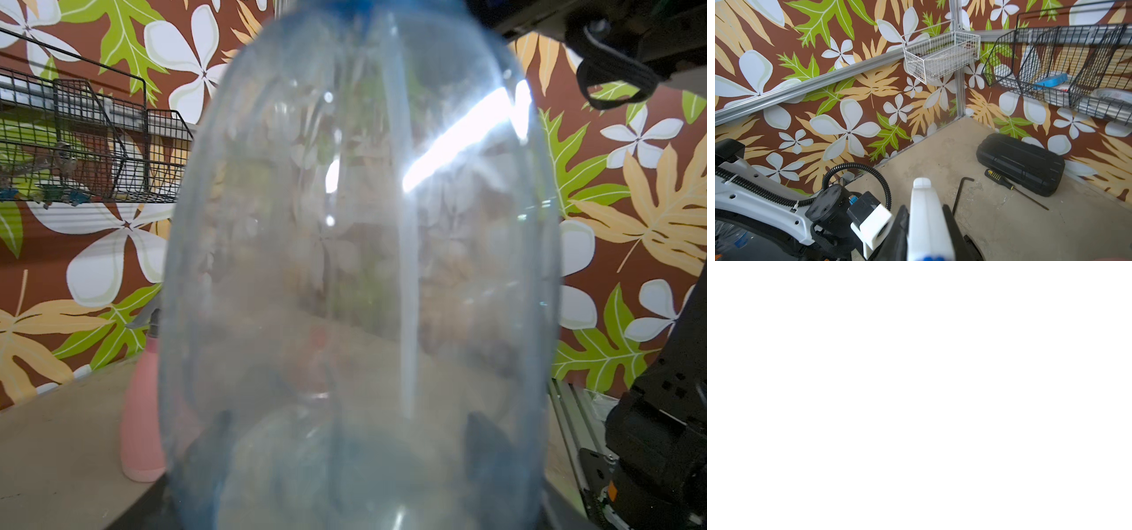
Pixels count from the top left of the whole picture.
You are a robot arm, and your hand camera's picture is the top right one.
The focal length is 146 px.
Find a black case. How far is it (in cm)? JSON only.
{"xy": [1019, 162], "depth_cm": 48.0}
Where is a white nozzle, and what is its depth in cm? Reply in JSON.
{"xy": [926, 214], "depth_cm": 7.6}
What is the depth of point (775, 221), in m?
0.235
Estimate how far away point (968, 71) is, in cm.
73.3
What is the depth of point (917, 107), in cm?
74.6
